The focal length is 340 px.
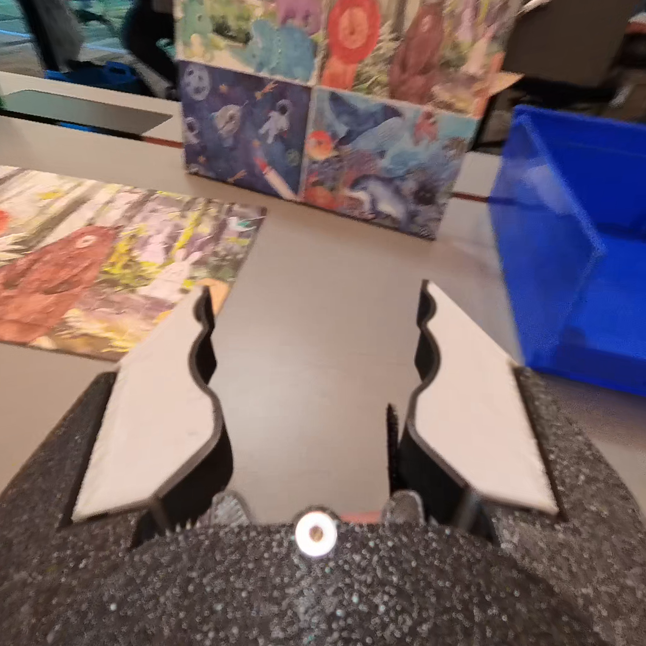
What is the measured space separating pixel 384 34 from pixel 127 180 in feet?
0.976

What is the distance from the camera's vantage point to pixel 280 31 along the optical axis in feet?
0.990

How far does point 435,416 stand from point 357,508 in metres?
0.122

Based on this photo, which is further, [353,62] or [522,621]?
[353,62]

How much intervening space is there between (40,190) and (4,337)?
204 millimetres

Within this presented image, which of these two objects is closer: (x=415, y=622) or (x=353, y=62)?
(x=415, y=622)

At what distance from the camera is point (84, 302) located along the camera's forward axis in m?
0.248

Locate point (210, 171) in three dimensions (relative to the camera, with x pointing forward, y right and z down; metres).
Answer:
(0.391, -0.131, -0.177)

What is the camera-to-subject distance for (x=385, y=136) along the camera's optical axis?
12.48 inches

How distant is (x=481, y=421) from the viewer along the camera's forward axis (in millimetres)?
74

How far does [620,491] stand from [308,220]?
332 mm

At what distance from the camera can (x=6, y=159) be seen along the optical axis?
380 millimetres

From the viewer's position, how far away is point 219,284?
0.275 meters

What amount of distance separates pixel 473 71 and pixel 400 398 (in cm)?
26.8

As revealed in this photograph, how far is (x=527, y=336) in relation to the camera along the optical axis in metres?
0.247

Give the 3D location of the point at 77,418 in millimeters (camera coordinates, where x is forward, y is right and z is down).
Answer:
(75, -54, 21)

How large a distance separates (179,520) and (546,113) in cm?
46.5

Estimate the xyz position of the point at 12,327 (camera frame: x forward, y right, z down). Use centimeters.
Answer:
(22.6, -20.7, 0.3)

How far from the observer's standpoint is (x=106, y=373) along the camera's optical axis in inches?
3.39

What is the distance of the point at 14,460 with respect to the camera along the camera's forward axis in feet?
0.567
